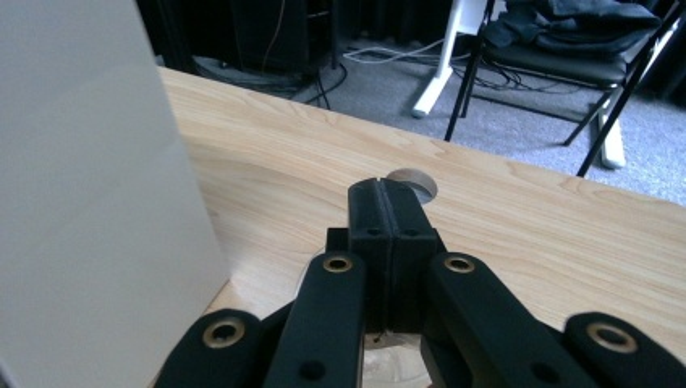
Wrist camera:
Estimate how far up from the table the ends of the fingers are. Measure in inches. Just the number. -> 5.6
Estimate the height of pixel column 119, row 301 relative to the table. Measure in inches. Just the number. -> 2.9
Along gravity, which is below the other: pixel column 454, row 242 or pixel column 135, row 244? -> pixel column 454, row 242
